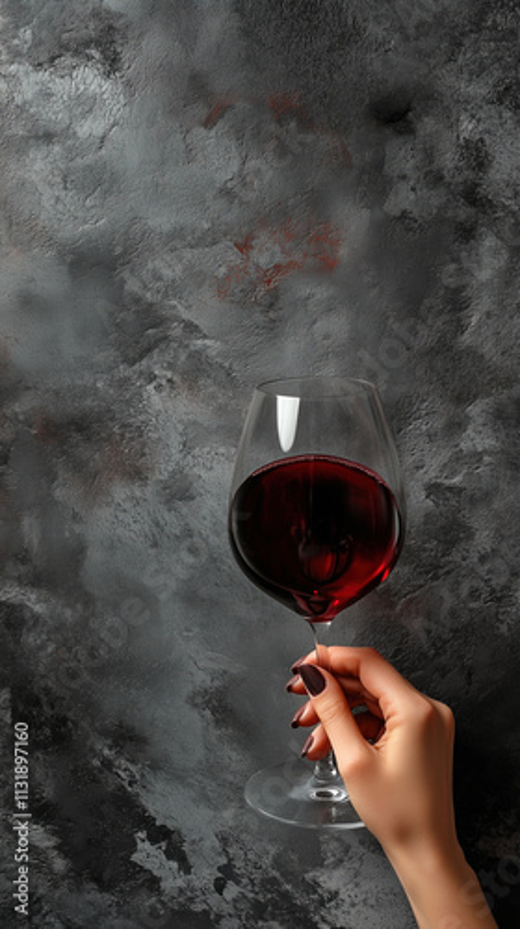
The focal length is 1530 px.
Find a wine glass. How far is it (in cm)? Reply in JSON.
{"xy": [314, 537], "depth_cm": 72.4}
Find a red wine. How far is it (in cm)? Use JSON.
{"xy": [314, 532], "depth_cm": 72.4}
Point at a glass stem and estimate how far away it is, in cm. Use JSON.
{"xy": [324, 660], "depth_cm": 77.8}
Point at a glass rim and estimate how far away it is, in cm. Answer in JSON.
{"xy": [318, 385], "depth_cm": 77.2}
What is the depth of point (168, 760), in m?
0.846
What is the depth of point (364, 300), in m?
0.807
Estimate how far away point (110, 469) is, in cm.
85.1
